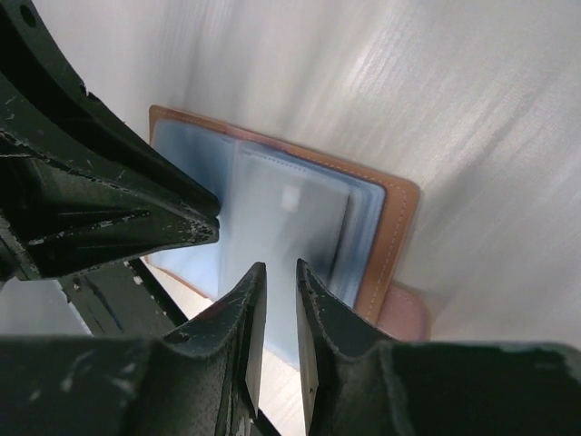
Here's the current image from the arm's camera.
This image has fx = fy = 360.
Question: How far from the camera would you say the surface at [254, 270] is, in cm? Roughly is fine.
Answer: 13 centimeters.

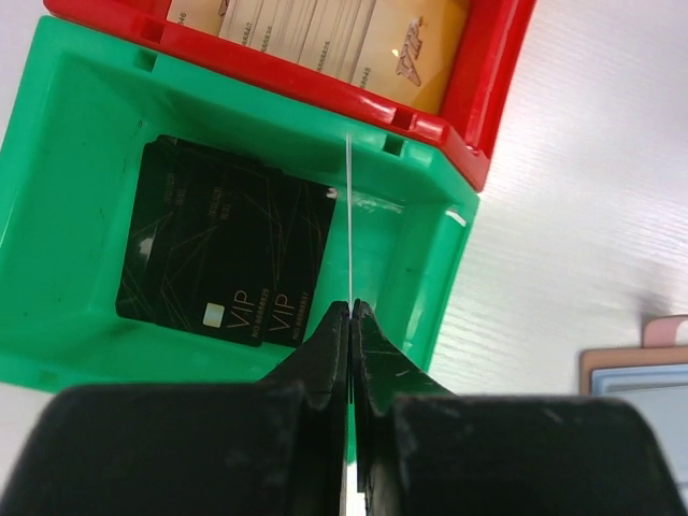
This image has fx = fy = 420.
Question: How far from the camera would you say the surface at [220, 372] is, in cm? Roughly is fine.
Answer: 19 centimeters.

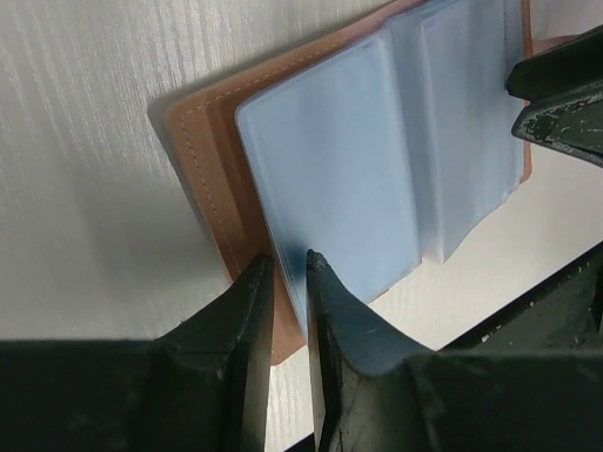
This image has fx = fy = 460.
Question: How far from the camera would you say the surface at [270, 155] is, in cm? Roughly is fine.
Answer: 13 centimeters.

